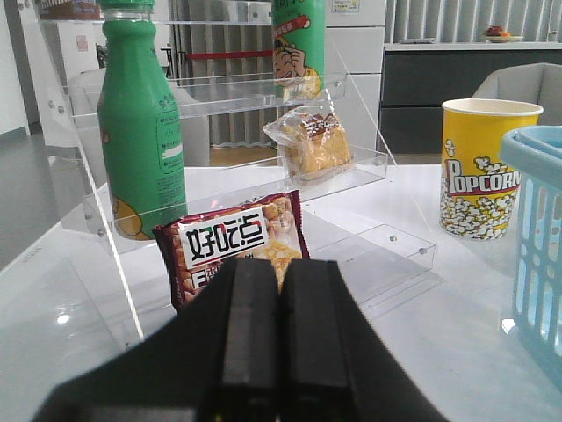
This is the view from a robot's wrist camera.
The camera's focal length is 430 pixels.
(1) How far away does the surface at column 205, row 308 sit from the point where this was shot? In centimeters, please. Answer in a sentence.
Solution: From the viewpoint of this photo, the surface at column 205, row 308 is 9.0 cm away.
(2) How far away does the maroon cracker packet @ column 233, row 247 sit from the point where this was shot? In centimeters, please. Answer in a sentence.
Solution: From the viewpoint of this photo, the maroon cracker packet @ column 233, row 247 is 36.7 cm away.
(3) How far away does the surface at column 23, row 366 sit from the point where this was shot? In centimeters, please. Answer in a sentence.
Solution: From the viewpoint of this photo, the surface at column 23, row 366 is 37.5 cm away.
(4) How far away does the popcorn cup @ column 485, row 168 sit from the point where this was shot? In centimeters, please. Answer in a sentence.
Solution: From the viewpoint of this photo, the popcorn cup @ column 485, row 168 is 54.6 cm away.
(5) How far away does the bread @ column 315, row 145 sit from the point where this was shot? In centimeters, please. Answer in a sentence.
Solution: From the viewpoint of this photo, the bread @ column 315, row 145 is 48.0 cm away.
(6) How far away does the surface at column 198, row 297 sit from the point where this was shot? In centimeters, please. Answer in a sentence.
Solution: From the viewpoint of this photo, the surface at column 198, row 297 is 9.4 cm away.
